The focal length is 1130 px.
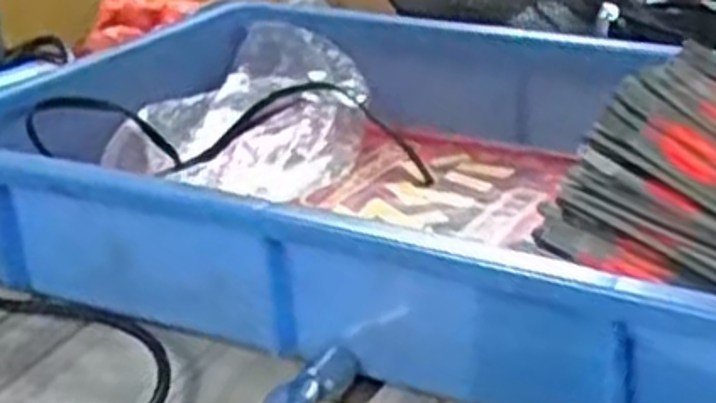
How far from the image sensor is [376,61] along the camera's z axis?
725 millimetres

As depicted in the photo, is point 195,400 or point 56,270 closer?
point 195,400

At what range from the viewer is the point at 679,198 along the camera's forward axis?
0.477 metres

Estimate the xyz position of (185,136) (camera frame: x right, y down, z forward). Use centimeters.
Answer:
(-10.2, -3.9, 69.1)

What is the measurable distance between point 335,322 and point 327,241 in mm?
45

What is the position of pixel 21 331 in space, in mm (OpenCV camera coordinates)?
(-151, 58, 542)

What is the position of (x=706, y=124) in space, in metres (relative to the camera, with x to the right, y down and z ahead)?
(0.165, -0.036, 0.521)

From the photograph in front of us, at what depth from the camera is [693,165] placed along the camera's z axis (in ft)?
1.588

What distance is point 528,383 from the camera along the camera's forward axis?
441 mm

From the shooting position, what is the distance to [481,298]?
42.5 centimetres

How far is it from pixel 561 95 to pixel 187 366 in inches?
11.26

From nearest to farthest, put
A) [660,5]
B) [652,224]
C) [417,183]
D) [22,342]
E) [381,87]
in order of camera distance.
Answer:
[652,224], [22,342], [417,183], [381,87], [660,5]

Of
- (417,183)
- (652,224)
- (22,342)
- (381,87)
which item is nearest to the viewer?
(652,224)

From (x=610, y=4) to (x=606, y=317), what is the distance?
0.438 metres

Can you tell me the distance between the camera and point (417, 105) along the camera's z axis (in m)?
0.730

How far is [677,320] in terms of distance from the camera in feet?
1.236

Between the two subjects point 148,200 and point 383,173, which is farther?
point 383,173

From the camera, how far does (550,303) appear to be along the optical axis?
0.406m

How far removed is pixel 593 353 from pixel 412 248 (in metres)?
0.077

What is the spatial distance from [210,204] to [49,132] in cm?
17.3

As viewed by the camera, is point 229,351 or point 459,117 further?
point 459,117

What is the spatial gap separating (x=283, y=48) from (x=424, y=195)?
0.511 feet

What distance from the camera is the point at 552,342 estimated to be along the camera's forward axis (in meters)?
0.418
